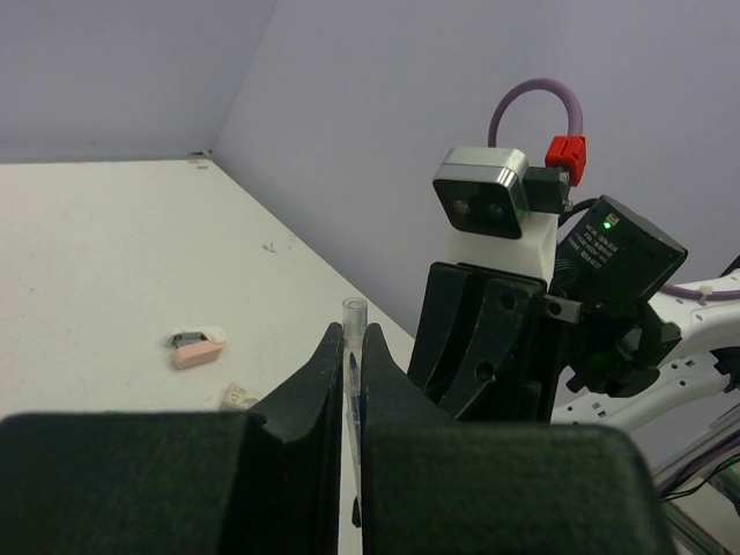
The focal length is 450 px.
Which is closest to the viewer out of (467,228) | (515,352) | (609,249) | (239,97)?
(515,352)

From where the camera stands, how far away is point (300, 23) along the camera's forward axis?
2.673ft

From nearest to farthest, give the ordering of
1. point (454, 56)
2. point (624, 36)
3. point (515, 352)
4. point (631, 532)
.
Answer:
point (631, 532) → point (515, 352) → point (624, 36) → point (454, 56)

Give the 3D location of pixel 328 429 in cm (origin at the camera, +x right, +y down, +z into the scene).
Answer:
(-0.8, 2.3, 7.1)

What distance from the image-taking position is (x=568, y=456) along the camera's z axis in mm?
33

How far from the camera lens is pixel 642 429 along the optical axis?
2.445 feet

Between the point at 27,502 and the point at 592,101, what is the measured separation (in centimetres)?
75.9

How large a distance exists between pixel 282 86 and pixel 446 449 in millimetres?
928

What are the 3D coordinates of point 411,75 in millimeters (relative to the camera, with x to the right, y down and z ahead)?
(57, -345, 754)

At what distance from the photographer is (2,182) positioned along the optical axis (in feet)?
1.834

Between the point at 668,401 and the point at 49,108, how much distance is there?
0.855 meters

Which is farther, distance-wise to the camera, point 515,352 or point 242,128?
point 242,128

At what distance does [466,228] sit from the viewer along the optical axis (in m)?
0.234

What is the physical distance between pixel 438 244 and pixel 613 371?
51.9cm

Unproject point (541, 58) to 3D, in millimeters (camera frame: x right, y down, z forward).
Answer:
(245, -332, 667)

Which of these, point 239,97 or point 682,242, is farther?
point 239,97

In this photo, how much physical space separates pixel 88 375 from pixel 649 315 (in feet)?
1.594

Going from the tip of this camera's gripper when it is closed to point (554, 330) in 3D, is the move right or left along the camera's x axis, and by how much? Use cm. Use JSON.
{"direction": "right", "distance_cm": 9.3}

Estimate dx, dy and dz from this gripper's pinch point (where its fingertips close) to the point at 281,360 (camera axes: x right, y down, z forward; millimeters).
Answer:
(-118, 80, 444)

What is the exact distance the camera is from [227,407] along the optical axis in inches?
18.98

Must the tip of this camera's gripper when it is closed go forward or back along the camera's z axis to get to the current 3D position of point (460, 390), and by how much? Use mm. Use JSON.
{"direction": "forward", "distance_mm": 50}

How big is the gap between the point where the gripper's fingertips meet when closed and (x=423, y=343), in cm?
8.1

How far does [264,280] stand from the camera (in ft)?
2.314

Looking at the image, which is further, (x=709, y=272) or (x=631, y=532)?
(x=709, y=272)

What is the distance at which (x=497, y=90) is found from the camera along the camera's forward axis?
703 millimetres

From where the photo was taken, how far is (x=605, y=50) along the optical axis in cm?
63.0

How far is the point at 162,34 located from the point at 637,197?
0.753 meters
